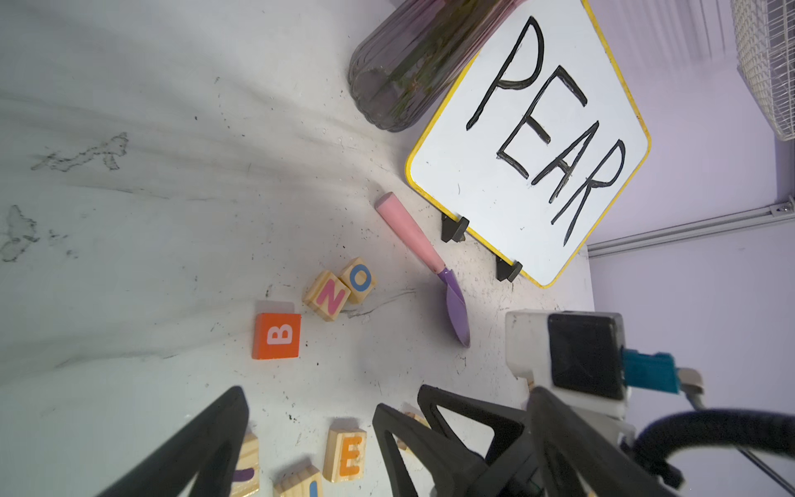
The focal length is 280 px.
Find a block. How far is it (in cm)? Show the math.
Pixel: (327, 295)
Edge pixels: (316, 312), (339, 280)
Apparent size = √((339 - 316)² + (312 - 280)²) = 39 px
True size ≈ 3.2 cm
Depth = focal length · true size / apparent size = 280 · 3.2 / 39 = 23.0 cm
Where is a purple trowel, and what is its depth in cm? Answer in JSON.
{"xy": [390, 208], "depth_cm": 29.9}
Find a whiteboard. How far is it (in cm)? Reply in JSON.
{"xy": [542, 102], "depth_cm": 35.6}
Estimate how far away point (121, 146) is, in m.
0.18
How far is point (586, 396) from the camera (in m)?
0.12
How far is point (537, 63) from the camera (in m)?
0.34
